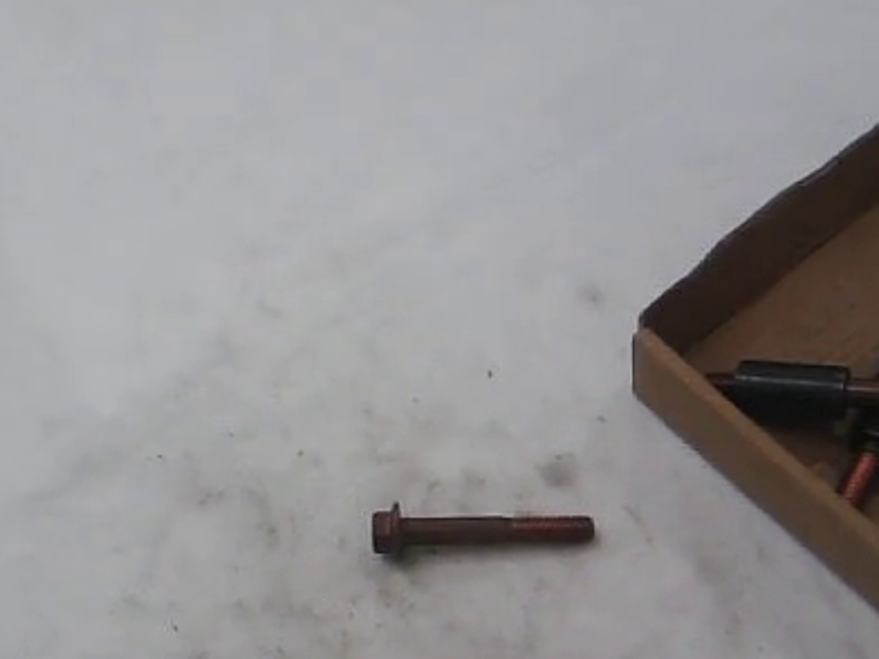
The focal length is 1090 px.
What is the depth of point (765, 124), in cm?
43.5
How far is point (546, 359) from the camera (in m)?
0.40
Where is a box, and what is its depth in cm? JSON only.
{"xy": [790, 485], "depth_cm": 33.3}
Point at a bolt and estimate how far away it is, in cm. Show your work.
Location: (483, 530)
Opposite edges: (373, 534), (588, 516)
Size in pixels = sqrt((588 - 373)**2 + (534 - 516)**2) = 216 px
True size ~ 7.2 cm
Distance = focal length * true size / size in pixels = 1090 * 7.2 / 216 = 36.3 cm
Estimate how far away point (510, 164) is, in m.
0.45
